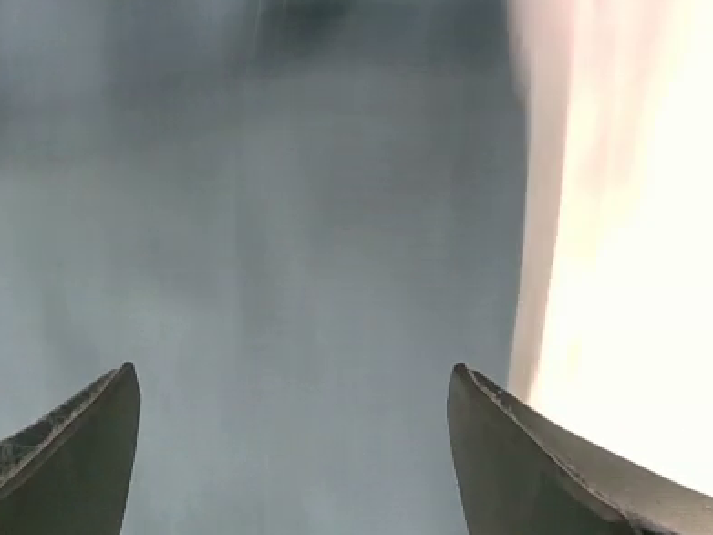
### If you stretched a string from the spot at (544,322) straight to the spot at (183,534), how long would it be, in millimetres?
approximately 167 mm

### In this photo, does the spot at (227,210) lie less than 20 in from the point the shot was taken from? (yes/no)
yes

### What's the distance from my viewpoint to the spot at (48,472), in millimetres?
approximately 93 mm

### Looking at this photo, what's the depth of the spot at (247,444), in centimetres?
approximately 24.6 cm

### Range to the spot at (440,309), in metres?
approximately 0.206 m

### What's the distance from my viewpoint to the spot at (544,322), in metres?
approximately 0.200 m

